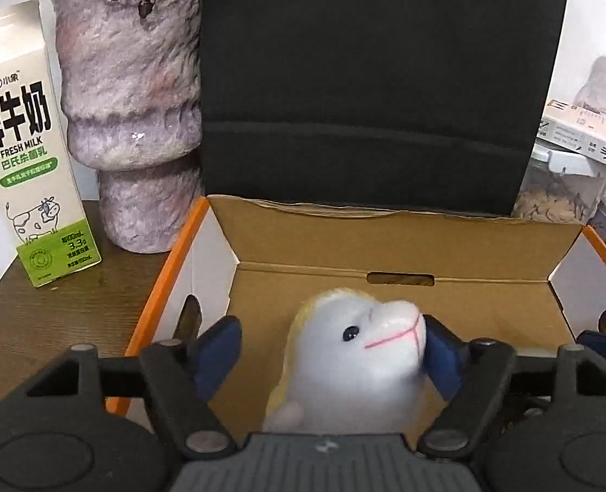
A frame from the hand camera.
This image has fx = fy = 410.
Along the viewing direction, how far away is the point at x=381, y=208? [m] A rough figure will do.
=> 0.31 m
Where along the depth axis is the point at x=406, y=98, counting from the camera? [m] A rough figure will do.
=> 0.26 m
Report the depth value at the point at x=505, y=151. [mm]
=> 275 mm
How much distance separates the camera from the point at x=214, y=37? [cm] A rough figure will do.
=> 24 cm
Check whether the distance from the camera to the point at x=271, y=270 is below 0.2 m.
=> no
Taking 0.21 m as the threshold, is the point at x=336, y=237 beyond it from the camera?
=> yes
